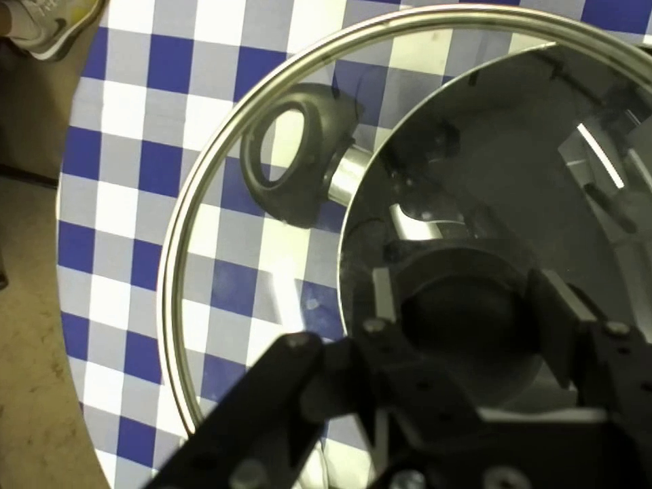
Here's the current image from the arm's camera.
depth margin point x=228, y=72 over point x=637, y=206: 22 cm.
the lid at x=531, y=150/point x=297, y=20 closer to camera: The lid at x=531, y=150.
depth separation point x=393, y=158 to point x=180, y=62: 22 cm.
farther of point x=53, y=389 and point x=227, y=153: Point x=53, y=389.
